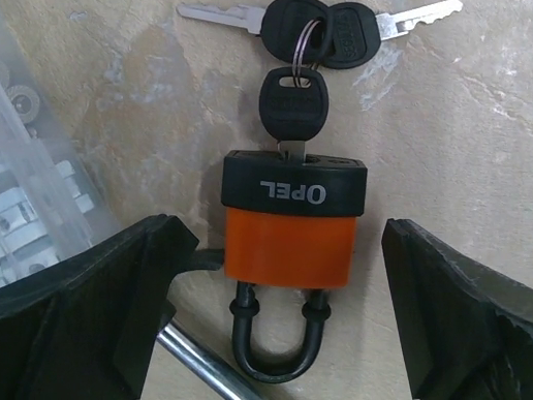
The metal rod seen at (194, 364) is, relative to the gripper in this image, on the left.
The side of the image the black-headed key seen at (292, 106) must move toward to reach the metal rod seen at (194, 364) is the left.
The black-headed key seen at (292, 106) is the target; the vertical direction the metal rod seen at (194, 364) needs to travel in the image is up.
